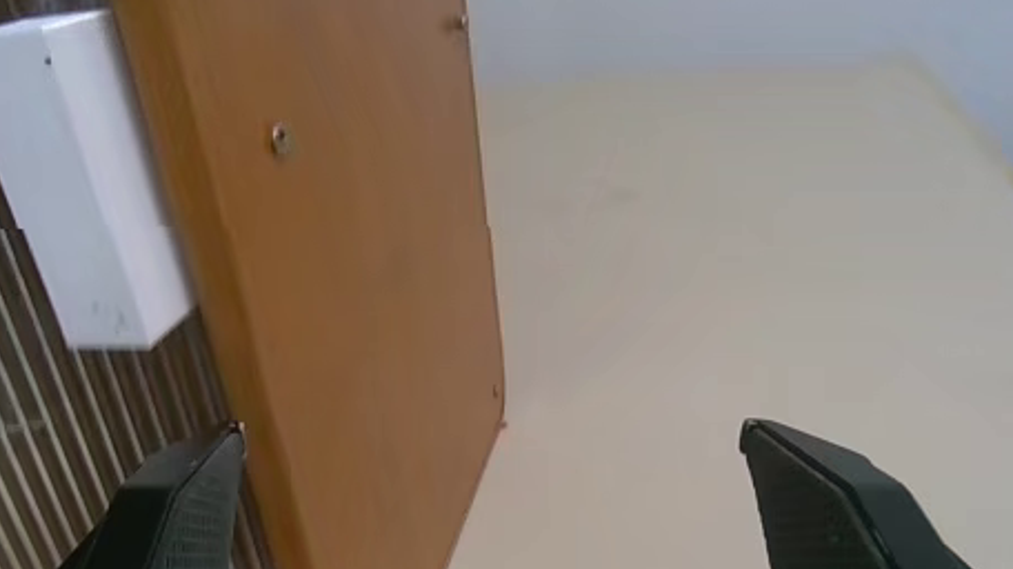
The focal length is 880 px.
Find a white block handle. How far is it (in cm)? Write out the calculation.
Location: (76, 183)
Opposite edges: (25, 19), (124, 349)
Size in pixels = √((124 - 25)² + (349 - 19)²) = 345 px
Real size ≈ 5.3 cm
Distance = focal length × real size / size in pixels = 880 × 5.3 / 345 = 13.5 cm
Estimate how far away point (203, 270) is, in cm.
14.9
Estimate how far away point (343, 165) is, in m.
0.189
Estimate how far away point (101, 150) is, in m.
0.136
